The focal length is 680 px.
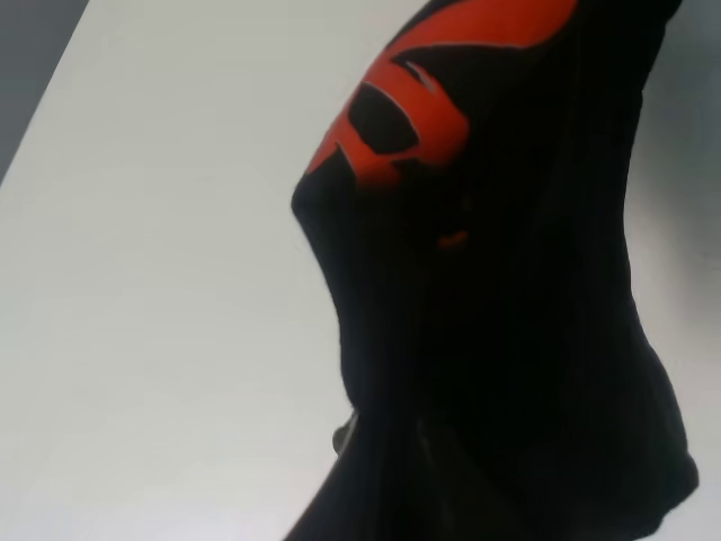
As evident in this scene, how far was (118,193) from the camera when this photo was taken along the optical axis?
0.521 meters

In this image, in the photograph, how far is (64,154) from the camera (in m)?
0.536

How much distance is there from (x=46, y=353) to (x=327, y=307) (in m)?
0.226

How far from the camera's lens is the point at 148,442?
0.499m

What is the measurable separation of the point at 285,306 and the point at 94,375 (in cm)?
16.0

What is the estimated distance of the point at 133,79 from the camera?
524mm

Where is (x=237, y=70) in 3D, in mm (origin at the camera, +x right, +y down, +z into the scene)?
(-89, -143, 500)

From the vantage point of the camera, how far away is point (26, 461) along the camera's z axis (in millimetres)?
524

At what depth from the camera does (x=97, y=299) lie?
0.519 m

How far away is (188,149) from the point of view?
50.8 centimetres

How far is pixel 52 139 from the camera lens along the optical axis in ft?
1.772

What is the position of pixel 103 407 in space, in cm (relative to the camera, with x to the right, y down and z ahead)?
(-18.9, 10.4, 51.0)

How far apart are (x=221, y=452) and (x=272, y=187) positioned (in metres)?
0.190

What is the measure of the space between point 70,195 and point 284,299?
0.194 metres
